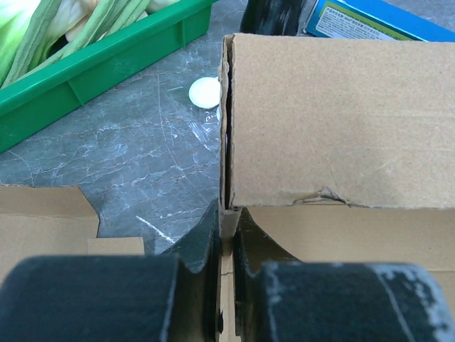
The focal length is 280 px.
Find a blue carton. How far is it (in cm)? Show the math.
Position in the image: (356, 19)
Endpoints: (309, 17), (430, 21)
Size in pixels = √((430 - 309)² + (21 - 17)²) = 121 px
Actual size ≈ 13.5 cm
Depth = focal length · actual size / size in pixels = 280 · 13.5 / 121 = 31.2 cm
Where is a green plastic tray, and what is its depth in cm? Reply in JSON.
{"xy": [35, 101], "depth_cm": 22.5}
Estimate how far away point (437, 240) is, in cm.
24.5
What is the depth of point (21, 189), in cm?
19.9
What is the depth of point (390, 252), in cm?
23.9
